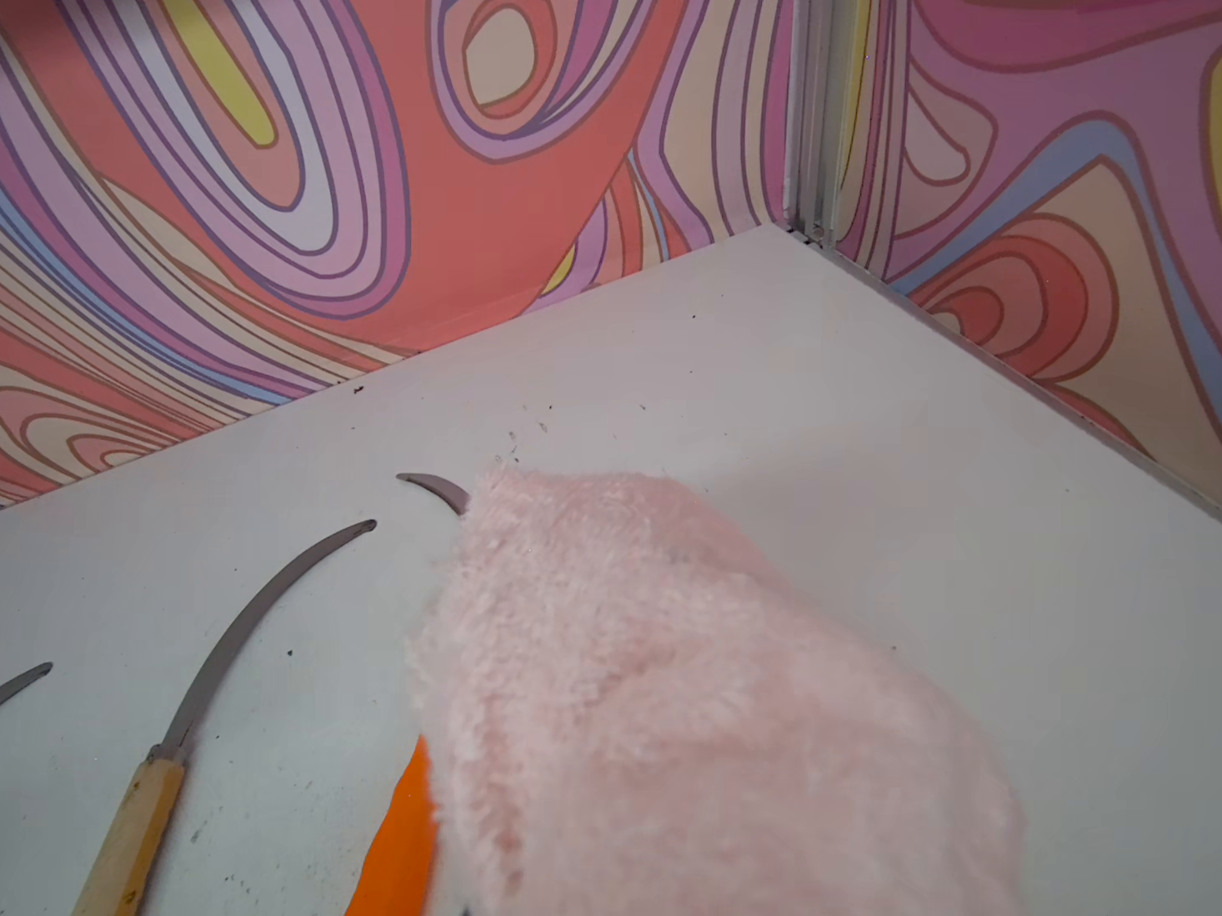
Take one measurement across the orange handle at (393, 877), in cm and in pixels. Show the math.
Physical span: about 2.8 cm
Edge pixels: (363, 867), (428, 890)
Apparent span = sqrt((428 - 363)^2 + (890 - 867)^2) = 69 px
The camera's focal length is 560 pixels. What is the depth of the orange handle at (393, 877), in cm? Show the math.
Depth = focal length * physical span / apparent span = 560 * 2.8 / 69 = 22.7 cm
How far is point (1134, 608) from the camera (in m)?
0.249
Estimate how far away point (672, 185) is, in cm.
53.4
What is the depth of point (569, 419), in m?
0.424
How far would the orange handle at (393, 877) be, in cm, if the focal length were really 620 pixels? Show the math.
Depth = focal length * physical span / apparent span = 620 * 2.8 / 69 = 25.2 cm
